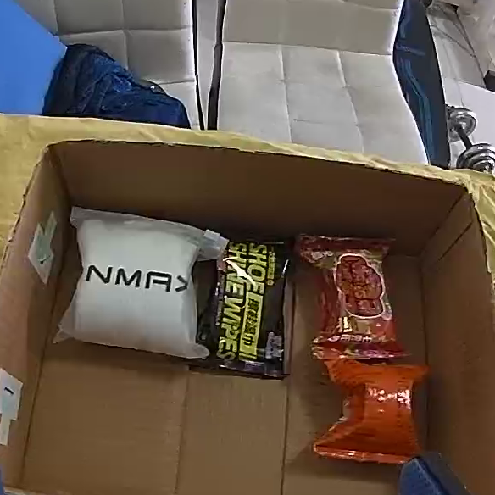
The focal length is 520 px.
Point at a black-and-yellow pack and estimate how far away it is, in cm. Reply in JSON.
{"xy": [244, 315], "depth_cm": 40.9}
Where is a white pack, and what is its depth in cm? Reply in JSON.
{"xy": [136, 288], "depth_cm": 36.8}
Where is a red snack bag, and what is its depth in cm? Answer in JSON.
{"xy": [375, 430], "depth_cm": 33.6}
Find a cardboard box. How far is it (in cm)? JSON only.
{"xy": [84, 426], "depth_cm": 38.6}
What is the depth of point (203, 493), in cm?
36.8
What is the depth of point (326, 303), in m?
0.407
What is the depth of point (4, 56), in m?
0.713
